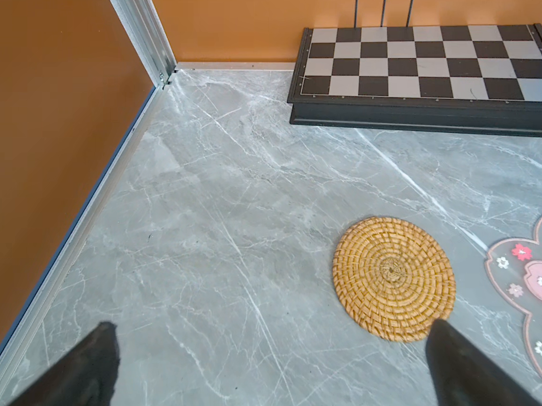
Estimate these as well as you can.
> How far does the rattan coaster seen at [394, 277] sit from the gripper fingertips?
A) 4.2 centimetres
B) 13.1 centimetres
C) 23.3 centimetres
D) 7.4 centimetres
C) 23.3 centimetres
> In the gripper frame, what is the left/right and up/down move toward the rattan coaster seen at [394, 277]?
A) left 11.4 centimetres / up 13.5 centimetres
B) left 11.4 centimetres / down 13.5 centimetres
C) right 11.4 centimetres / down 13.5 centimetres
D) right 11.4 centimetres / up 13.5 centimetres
C) right 11.4 centimetres / down 13.5 centimetres
